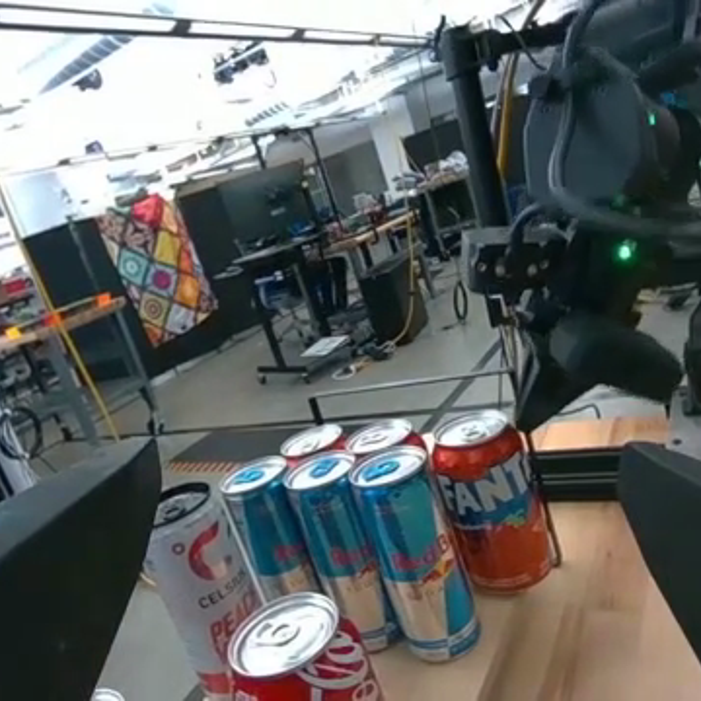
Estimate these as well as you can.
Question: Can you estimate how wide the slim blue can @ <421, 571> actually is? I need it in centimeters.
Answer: 4.6 cm

